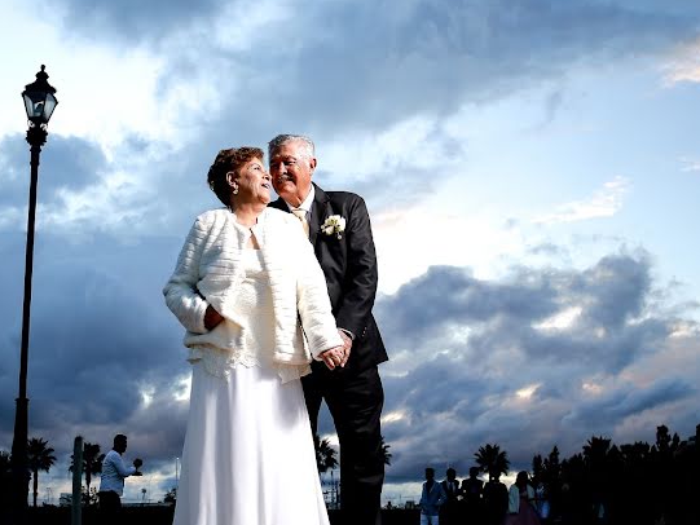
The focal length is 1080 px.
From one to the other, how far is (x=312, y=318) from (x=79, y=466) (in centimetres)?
1658

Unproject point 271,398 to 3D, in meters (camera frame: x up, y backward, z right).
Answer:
(-0.79, -6.27, -0.46)

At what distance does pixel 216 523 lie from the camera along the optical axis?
615 cm

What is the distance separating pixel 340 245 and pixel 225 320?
1165 mm

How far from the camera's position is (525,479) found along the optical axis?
781 inches

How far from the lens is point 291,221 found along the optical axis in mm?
6517

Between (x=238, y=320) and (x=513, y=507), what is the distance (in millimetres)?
14900

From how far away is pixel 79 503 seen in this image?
2196cm

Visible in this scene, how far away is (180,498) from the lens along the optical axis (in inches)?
248

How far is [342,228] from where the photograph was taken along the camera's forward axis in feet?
23.0

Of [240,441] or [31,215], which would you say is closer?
[240,441]

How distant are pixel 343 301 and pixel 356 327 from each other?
0.78 feet

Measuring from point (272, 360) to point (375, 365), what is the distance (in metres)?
0.92

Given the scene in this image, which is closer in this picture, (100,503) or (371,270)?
(371,270)

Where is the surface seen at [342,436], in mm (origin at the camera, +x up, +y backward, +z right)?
(-1092, -6812, -51)

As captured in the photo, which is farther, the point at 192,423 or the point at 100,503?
the point at 100,503

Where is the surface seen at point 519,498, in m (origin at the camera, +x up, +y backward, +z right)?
(-4.29, -20.00, 3.06)

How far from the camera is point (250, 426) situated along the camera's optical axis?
6.18 m

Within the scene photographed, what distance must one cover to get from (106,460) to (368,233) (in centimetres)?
1005

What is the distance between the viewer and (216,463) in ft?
20.4

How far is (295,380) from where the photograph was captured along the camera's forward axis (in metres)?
6.41
